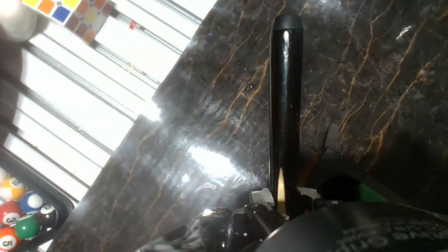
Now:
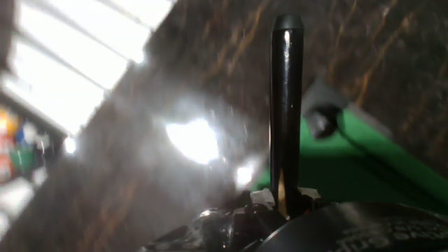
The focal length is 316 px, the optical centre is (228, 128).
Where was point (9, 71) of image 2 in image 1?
[15, 131]
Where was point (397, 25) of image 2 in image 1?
[413, 76]
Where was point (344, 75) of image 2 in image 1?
[358, 129]
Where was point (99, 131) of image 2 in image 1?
[104, 192]
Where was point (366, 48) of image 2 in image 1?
[380, 101]
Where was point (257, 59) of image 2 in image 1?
[266, 114]
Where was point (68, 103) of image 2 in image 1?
[74, 163]
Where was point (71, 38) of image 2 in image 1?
[76, 96]
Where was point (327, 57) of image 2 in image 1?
[339, 110]
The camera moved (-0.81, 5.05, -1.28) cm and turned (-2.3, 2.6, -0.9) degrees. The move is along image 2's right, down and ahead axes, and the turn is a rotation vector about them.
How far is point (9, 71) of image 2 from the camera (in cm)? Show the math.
Same point in image 1: (15, 131)
Lens distortion: small
With the camera's turn undone = (15, 131) rotated by (2.3, -2.6, 0.9) degrees = (-7, 115)
Shift in y = 115 − 71 = 44 px
Pixels from centre = 115 − 128 = -13 px
Depth = (focal length × move down − pixels from centre × move ahead) / shift = (316 × 5.05 − (-13) × (-1.28)) / 44 = (1595.8 − 16.64) / 44 = 1579.16 / 44 = 35.9 cm
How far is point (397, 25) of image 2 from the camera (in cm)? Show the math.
Same point in image 1: (413, 76)
Lens distortion: small
With the camera's turn undone = (413, 76) rotated by (2.3, -2.6, 0.9) degrees = (396, 67)
Shift in y = 67 − 25 = 42 px
Pixels from centre = 67 − 128 = -61 px
Depth = (focal length × move down − pixels from centre × move ahead) / shift = (316 × 5.05 − (-61) × (-1.28)) / 42 = (1595.8 − 78.08) / 42 = 1517.72 / 42 = 36.1 cm
